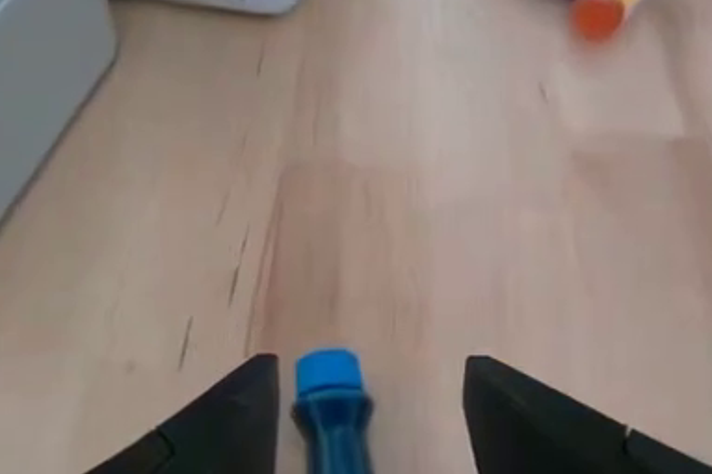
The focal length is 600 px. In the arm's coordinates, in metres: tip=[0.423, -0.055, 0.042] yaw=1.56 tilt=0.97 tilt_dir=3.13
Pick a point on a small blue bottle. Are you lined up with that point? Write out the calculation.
Small blue bottle: pixel (341, 463)
Where the gripper would land if it went straight down: (367, 445)
Offset right in the picture ≈ -0.006 m
Offset up in the picture ≈ -0.004 m
Picture right, in the arm's axes = (cos(yaw), sin(yaw)) = (cos(1.56), sin(1.56)) = (0.011, 1.000)
Picture up, in the arm's axes = (-sin(yaw), cos(yaw)) = (-1.000, 0.011)
Move = offset right · picture right + offset up · picture up = -0.006 · (0.011, 1.000) + (-0.004) · (-1.000, 0.011) = (0.004, -0.006) m
Target = tip + move = (0.423, -0.055) + (0.004, -0.006) = (0.427, -0.061) m
Length of the move = √(0.004² + (-0.006)²) = 0.007 m
Lined up (within 0.02 m)? 0.007 < 0.02, so yes
